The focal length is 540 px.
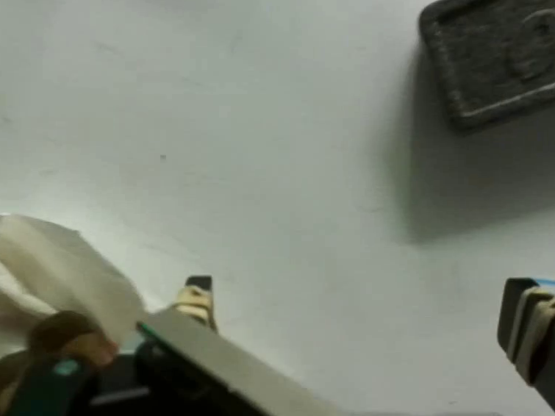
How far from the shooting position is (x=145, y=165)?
27.4 cm

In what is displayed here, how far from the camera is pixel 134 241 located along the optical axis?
0.915 feet

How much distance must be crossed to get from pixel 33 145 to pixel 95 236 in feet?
0.204

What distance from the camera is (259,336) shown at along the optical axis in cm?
26.3

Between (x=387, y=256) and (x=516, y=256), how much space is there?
2.06 inches

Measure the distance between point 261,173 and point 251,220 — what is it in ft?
0.075

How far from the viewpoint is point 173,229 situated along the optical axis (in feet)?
0.893

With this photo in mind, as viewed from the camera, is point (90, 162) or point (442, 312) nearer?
point (442, 312)

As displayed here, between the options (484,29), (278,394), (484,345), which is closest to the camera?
(278,394)

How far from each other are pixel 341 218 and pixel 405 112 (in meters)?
0.054

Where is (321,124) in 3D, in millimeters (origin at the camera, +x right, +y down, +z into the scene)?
(20, -38, 249)

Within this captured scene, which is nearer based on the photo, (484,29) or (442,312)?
(484,29)

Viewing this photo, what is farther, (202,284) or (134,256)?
(134,256)

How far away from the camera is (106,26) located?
276 millimetres

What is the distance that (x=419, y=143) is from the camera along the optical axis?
0.238 meters

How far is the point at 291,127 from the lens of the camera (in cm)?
25.3

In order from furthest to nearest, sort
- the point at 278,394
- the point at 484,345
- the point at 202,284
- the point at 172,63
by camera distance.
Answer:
the point at 172,63, the point at 484,345, the point at 202,284, the point at 278,394

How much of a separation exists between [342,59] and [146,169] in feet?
0.363

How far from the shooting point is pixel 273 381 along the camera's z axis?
0.306ft

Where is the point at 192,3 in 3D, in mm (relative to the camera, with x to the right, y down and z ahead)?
(-41, -100, 263)

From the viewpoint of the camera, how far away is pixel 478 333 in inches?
9.23

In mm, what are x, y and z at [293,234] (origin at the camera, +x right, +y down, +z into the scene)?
(7, 12, 255)

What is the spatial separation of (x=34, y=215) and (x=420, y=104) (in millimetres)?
212
